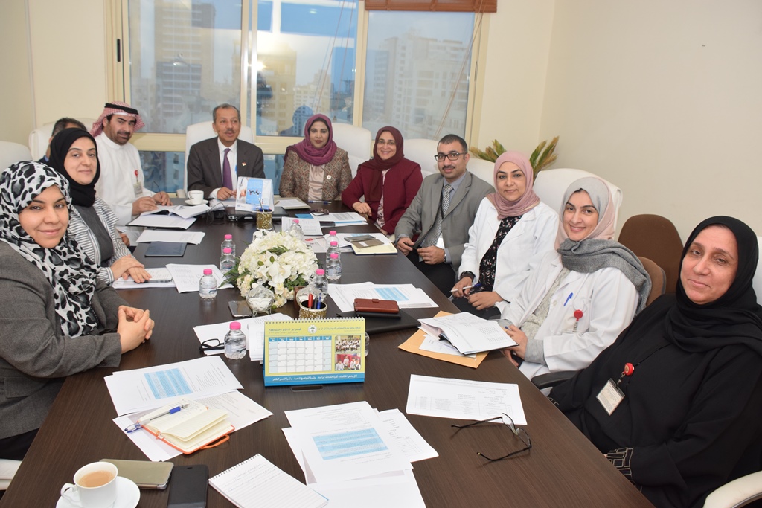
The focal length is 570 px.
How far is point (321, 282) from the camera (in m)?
2.152
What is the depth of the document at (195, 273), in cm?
230.5
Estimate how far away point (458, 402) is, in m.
1.512
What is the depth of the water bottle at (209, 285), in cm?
210.0
